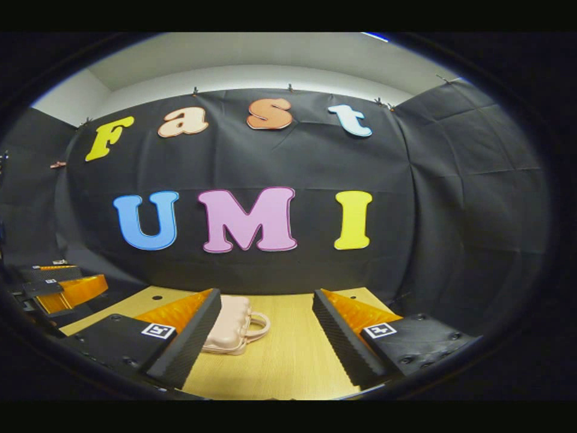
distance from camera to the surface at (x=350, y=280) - 74.7cm
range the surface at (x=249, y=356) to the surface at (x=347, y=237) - 61.2cm
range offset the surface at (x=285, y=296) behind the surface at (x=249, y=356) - 36.7cm
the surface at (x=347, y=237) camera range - 71.8cm
